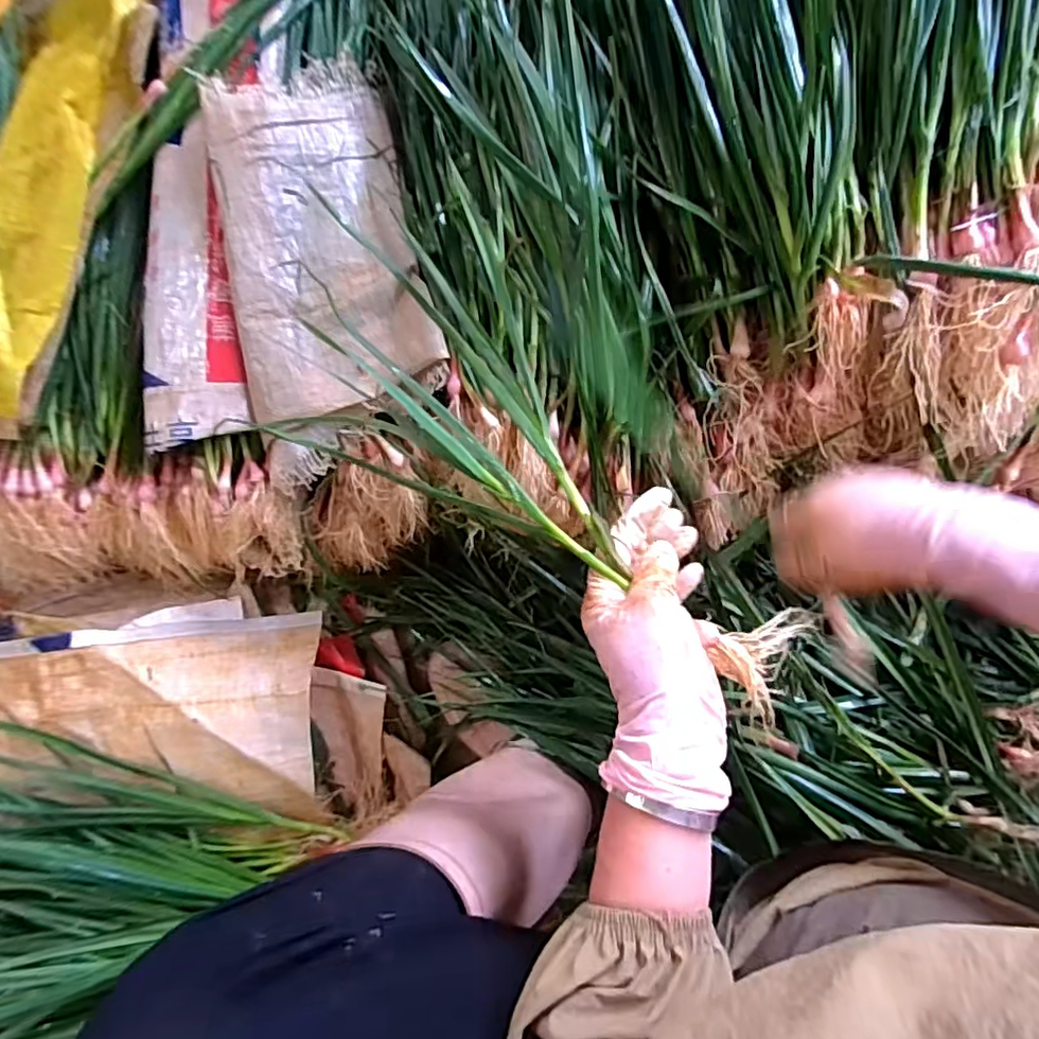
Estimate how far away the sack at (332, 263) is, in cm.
55.8
